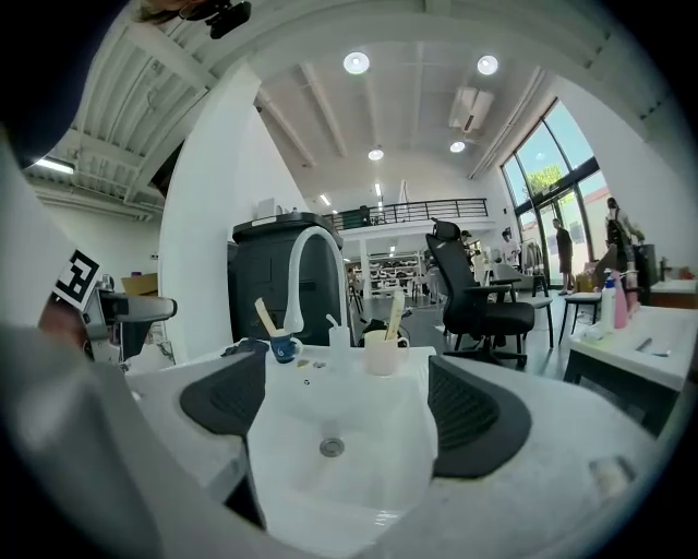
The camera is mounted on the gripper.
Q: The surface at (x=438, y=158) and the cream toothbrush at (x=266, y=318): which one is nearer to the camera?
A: cream toothbrush at (x=266, y=318)
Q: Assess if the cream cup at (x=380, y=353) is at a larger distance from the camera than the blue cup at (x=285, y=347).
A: no
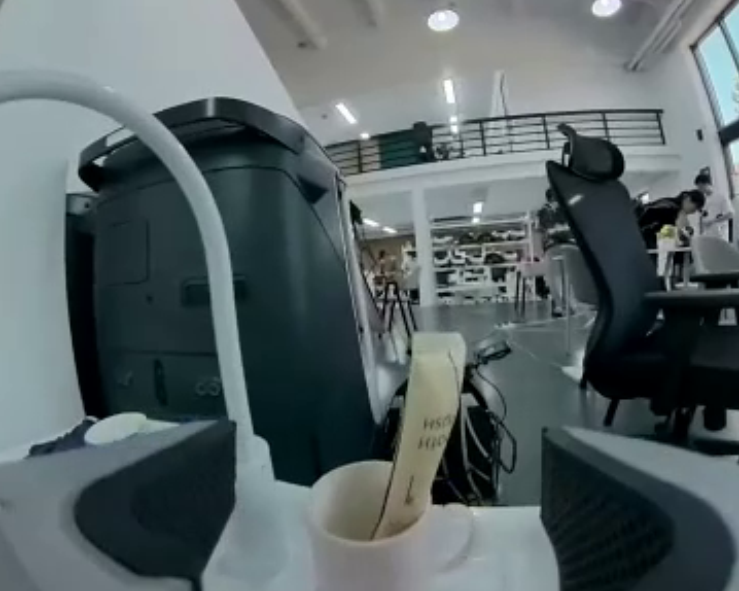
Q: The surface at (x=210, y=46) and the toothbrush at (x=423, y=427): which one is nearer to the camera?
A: toothbrush at (x=423, y=427)
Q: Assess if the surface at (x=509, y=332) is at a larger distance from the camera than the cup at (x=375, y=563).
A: yes
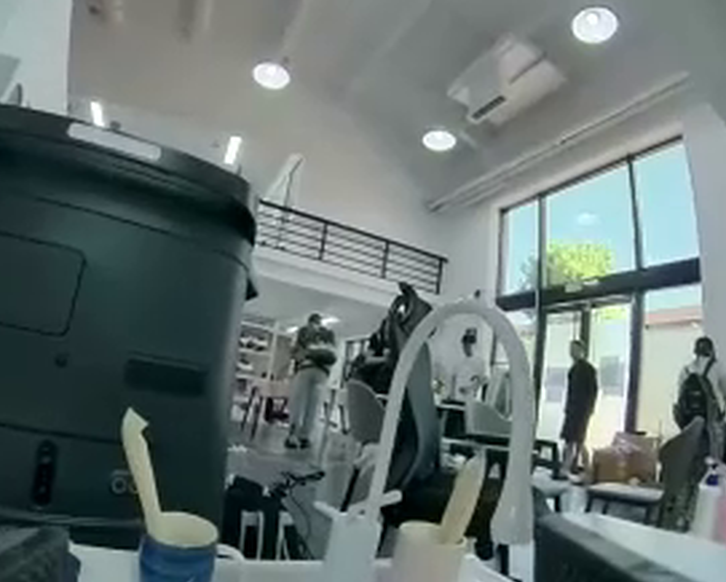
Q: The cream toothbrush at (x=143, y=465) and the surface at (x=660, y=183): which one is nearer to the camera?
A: cream toothbrush at (x=143, y=465)
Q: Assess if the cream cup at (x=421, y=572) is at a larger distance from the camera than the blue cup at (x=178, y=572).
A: yes
